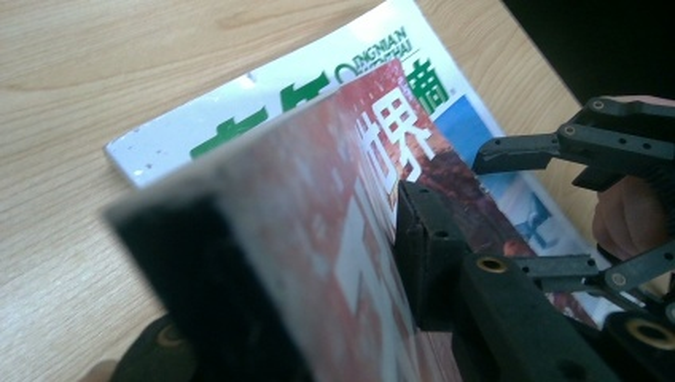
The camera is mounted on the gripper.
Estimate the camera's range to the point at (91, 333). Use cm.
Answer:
11.4 cm.
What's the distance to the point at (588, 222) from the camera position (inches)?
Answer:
Somewhere near 11.0 in.
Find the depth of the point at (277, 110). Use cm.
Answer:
Looks like 15.2 cm.
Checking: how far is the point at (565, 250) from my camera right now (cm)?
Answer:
21.9 cm or so.
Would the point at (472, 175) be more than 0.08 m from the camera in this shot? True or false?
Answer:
True.
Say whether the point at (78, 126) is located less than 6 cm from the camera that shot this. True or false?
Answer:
False.
